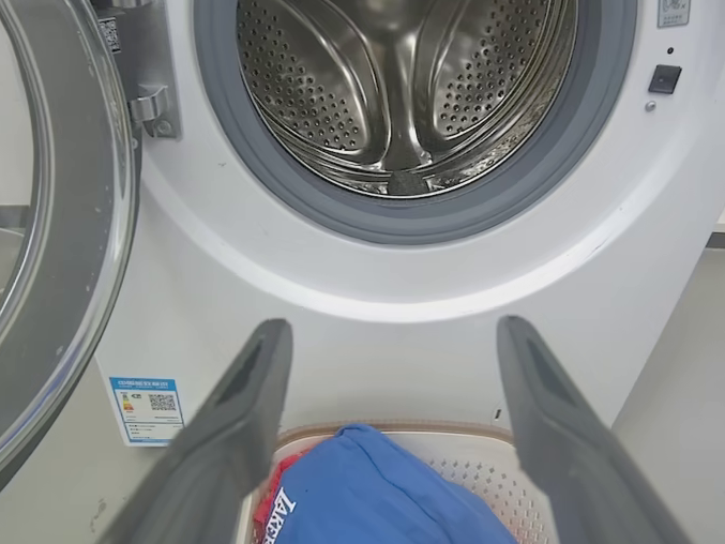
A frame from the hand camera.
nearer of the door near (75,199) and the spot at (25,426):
spot at (25,426)
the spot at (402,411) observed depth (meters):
0.623
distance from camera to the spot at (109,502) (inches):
24.4
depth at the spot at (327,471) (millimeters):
489
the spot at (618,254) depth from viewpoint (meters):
0.504
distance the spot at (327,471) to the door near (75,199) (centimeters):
31.1
